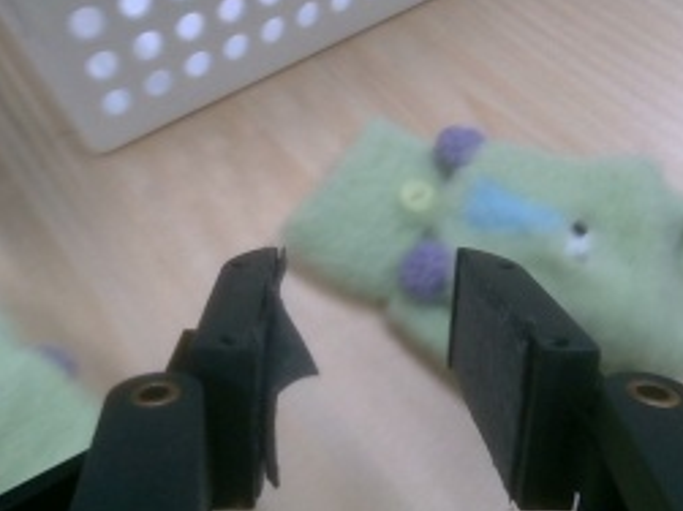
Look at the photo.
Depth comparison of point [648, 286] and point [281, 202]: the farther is point [281, 202].
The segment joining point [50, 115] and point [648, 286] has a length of 206 mm.
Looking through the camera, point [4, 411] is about 137 mm away.
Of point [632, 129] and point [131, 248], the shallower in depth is point [131, 248].
